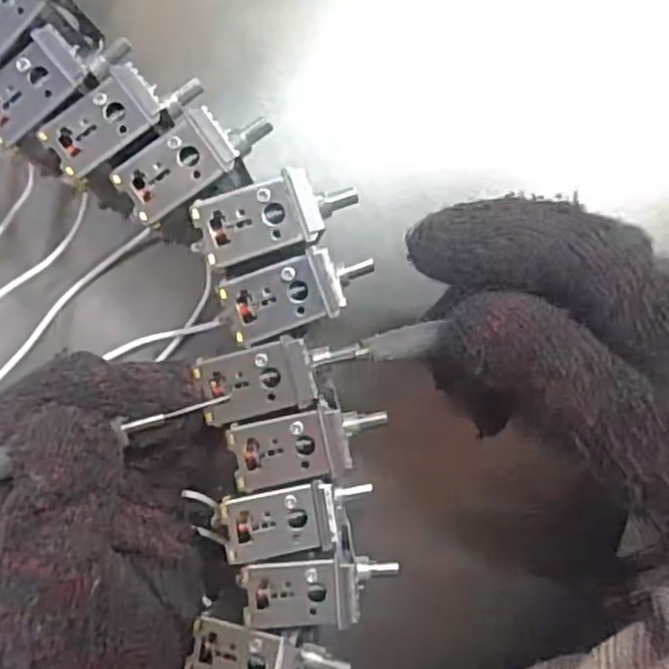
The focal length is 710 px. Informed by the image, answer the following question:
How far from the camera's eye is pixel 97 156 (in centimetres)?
22.9

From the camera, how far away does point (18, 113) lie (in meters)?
0.228

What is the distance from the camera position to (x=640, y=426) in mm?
197

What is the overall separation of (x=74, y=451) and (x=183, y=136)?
0.104m

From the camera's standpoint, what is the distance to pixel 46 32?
229 mm

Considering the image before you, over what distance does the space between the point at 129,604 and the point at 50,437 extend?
6.1cm

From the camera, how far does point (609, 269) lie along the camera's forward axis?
19.9 cm

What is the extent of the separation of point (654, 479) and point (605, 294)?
0.054m

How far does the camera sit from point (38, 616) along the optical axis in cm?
19.9

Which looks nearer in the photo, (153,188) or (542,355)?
(542,355)

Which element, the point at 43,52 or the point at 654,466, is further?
the point at 43,52

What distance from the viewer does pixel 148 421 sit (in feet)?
0.730

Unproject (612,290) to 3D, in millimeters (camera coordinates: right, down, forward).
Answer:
(79, -12, 200)

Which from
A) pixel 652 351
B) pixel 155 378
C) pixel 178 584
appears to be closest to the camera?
pixel 652 351

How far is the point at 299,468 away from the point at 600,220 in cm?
12.1

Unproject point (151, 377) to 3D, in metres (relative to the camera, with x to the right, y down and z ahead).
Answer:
(-0.057, 0.013, 0.219)

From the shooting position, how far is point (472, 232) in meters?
0.210

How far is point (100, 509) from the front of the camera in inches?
8.15

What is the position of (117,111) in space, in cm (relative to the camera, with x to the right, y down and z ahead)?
(-7.0, -7.2, 23.0)

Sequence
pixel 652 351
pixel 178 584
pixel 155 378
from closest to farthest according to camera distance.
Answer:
pixel 652 351, pixel 155 378, pixel 178 584

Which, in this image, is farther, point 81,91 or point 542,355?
point 81,91
